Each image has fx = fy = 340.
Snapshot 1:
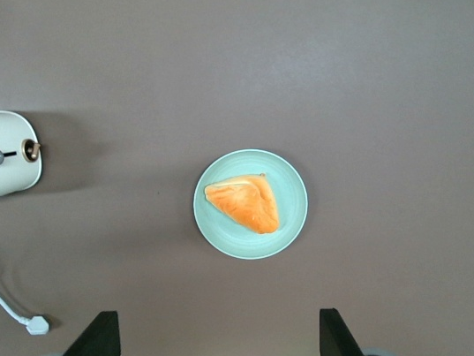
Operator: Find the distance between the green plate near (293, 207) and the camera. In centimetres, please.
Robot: 60.3 centimetres
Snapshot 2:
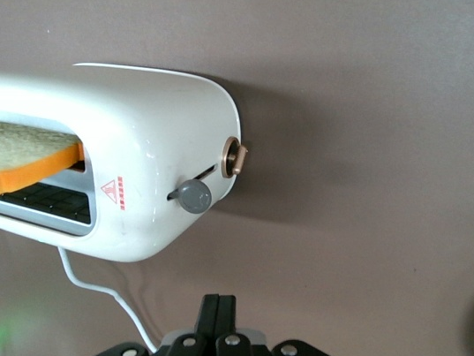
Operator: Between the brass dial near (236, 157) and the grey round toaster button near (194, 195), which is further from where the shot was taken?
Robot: the brass dial
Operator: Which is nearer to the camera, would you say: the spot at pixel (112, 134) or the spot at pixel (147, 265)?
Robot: the spot at pixel (112, 134)
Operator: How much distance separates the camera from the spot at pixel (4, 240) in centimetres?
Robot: 56.2 centimetres
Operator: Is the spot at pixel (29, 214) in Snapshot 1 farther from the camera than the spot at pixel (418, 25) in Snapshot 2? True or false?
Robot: true
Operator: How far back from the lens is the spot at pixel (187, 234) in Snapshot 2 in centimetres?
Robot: 42.5 centimetres
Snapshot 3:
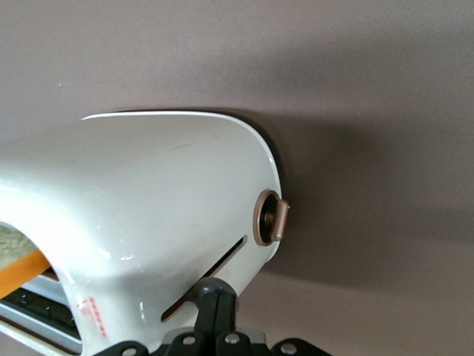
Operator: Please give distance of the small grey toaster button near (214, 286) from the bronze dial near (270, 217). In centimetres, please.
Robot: 8.5 centimetres
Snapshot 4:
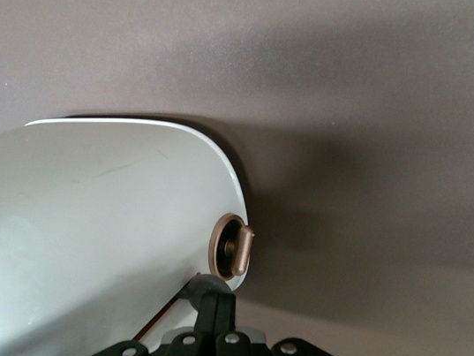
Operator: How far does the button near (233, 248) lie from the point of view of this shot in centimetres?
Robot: 19.9 centimetres
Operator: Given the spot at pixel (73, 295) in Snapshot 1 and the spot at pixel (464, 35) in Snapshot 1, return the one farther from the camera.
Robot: the spot at pixel (73, 295) in Snapshot 1
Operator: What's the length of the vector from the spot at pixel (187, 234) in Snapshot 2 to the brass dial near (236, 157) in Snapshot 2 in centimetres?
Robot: 14.9 centimetres
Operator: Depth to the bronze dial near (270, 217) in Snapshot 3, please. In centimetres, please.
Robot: 23.6 centimetres
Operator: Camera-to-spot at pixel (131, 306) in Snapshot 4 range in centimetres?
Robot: 13.8 centimetres
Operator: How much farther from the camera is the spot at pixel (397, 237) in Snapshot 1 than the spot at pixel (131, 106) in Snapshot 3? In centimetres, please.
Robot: 29.5 centimetres
